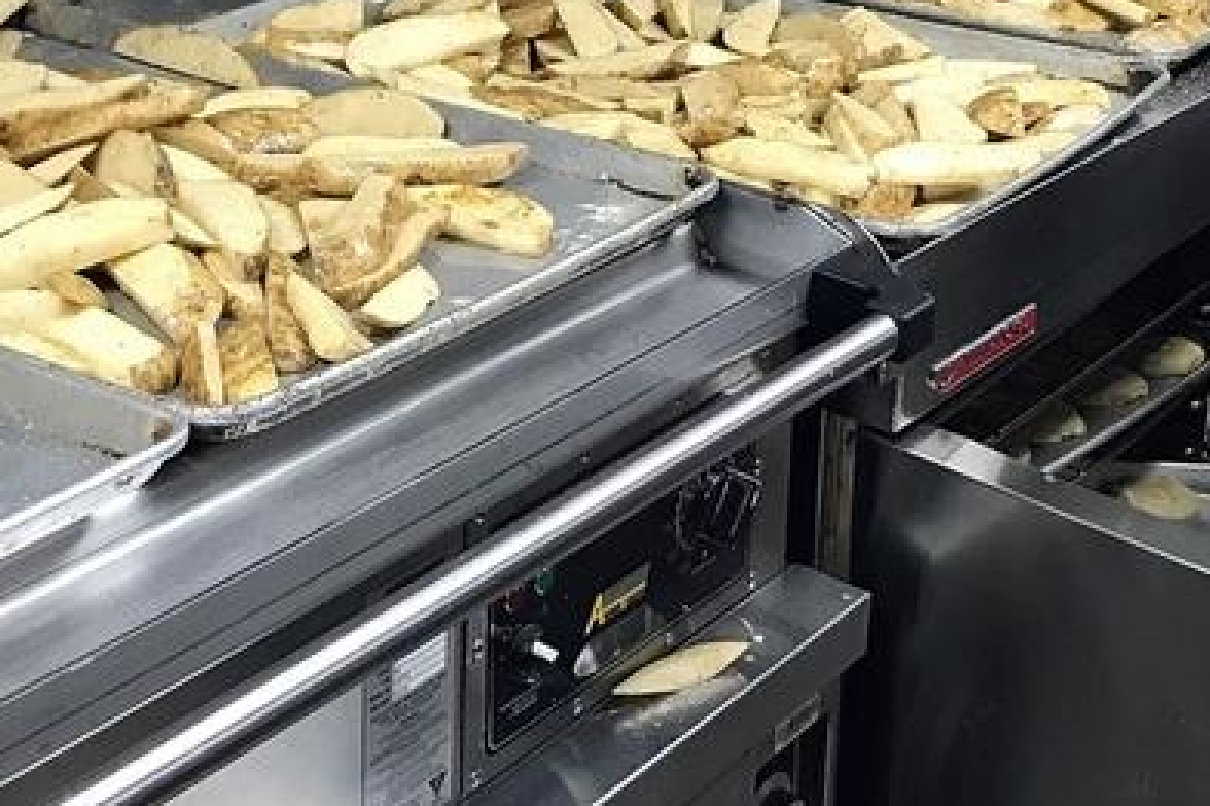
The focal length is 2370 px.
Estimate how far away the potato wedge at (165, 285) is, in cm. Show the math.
Opposite edges: (134, 252), (209, 326)
Physical size ~ 6.2 cm
Size in the image = sqrt((209 - 134)**2 + (326 - 252)**2) = 105 px
Depth = focal length * physical size / size in the image = 2370 * 6.2 / 105 = 139.9 cm
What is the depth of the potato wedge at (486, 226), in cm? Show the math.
Opposite edges: (421, 202), (554, 224)
Physical size ~ 8.7 cm
Size in the image = sqrt((554 - 421)**2 + (224 - 202)**2) = 135 px
Depth = focal length * physical size / size in the image = 2370 * 8.7 / 135 = 152.7 cm
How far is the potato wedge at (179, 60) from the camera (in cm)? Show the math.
Opposite edges: (114, 40), (261, 80)
Physical size ~ 11.6 cm
Size in the image = sqrt((261 - 114)**2 + (80 - 40)**2) = 152 px
Depth = focal length * physical size / size in the image = 2370 * 11.6 / 152 = 180.9 cm
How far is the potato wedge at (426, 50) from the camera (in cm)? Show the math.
Opposite edges: (343, 62), (505, 24)
Physical size ~ 13.4 cm
Size in the image = sqrt((505 - 343)**2 + (62 - 24)**2) = 166 px
Depth = focal length * physical size / size in the image = 2370 * 13.4 / 166 = 191.3 cm
